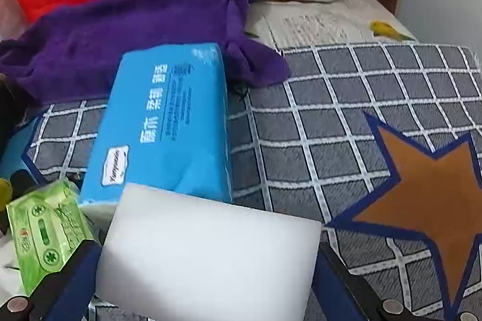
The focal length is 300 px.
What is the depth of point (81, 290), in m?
0.088
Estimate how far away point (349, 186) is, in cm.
20.6
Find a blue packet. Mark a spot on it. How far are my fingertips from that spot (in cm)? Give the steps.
Where the fingertips would meet: at (207, 247), depth: about 12.9 cm
Blue packet: at (163, 127), depth: about 18.2 cm
Ahead = object depth - fingertip depth = 18.2 - 12.9 = 5.3 cm
Right of the fingertips: about -2.7 cm
Down from the fingertips: about -6.0 cm
Straight-line distance = sqrt(ahead^2 + right^2 + down^2) = sqrt(5.3^2 + (-2.7)^2 + (-6.0)^2) = 8.4 cm
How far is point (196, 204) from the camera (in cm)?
11.0
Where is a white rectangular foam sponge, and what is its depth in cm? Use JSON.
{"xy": [213, 269], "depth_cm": 9.7}
